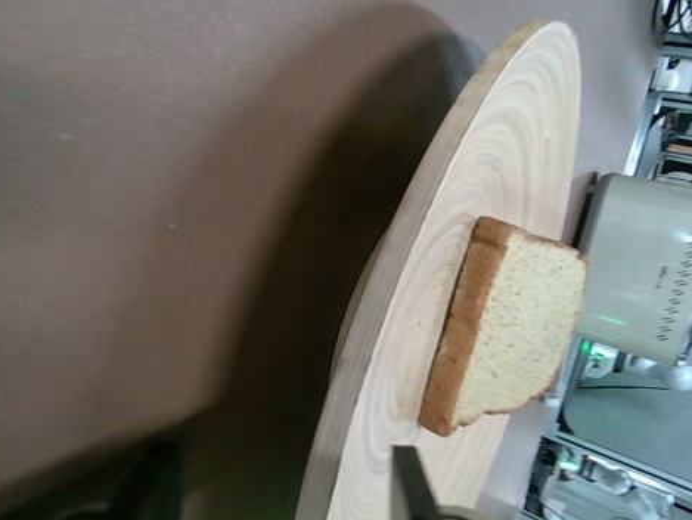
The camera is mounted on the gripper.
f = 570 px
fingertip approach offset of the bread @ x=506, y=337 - 0.093 m
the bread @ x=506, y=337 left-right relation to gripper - Right
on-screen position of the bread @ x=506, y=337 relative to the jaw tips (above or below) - Above
